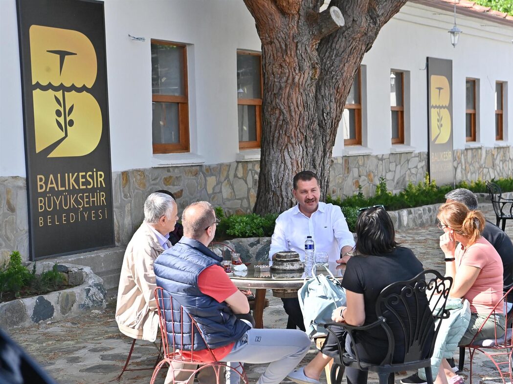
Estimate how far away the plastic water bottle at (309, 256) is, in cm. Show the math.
Endpoints: (309, 235), (309, 276)
Real size ≈ 29.0 cm
Apparent size = 276 − 235 = 41 px
Focal length ≈ 730 px
Distance from the camera = focal length × real size / apparent size = 730 × 29.0 / 41 = 516.3 cm
